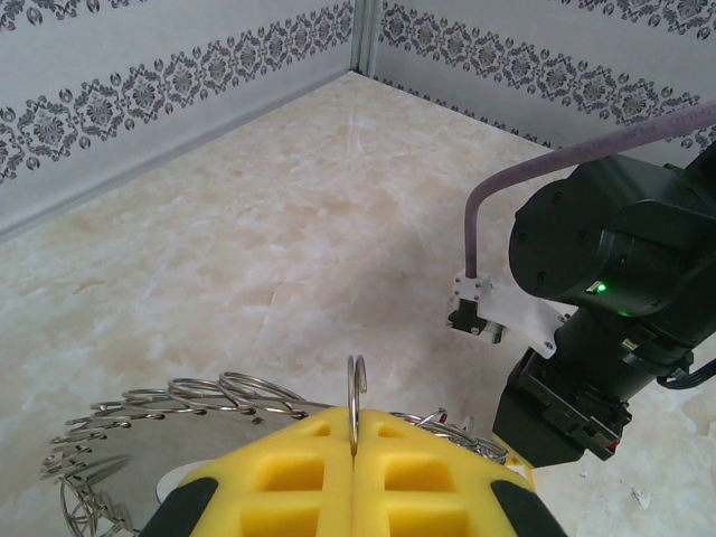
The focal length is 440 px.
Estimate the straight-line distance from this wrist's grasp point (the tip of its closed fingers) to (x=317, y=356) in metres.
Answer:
0.30

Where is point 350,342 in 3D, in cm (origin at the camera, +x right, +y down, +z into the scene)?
(0.0, 6.4, 40.0)

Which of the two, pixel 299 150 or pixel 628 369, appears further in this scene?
pixel 299 150

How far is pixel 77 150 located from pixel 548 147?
27.78 inches

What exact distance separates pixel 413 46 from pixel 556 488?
74.7 centimetres

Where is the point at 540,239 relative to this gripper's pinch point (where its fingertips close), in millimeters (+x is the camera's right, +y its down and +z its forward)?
(92, -50, 119)

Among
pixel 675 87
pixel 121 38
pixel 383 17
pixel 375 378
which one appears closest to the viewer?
pixel 375 378

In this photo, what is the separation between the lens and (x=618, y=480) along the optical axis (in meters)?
0.33

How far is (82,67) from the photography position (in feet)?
1.55

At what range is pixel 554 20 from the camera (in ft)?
2.13

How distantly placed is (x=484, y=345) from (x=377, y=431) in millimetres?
352

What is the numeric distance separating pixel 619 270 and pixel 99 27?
0.54m

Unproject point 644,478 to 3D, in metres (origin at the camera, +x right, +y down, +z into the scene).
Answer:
(0.227, 0.159, 0.335)

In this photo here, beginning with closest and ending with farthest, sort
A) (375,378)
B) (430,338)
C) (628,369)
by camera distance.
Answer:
(628,369) < (375,378) < (430,338)

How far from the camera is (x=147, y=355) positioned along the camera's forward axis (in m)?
0.37

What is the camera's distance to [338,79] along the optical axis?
2.575 feet

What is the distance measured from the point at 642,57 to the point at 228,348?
67.2cm

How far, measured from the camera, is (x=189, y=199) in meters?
0.52

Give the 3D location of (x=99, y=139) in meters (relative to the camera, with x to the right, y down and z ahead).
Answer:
(-0.301, -0.159, 0.522)

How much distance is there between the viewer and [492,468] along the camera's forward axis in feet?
0.22

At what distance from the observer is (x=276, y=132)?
64.2cm

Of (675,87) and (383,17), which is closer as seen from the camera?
(675,87)

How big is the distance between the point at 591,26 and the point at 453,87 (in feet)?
0.77

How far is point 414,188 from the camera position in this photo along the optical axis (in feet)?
1.88

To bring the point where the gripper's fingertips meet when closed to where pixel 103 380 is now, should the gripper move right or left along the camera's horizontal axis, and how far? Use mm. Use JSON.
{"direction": "left", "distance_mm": 201}

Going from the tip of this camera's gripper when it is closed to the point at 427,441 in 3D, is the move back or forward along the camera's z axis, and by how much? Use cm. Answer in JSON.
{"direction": "back", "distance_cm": 1.8}

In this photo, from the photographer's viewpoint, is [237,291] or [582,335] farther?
[237,291]
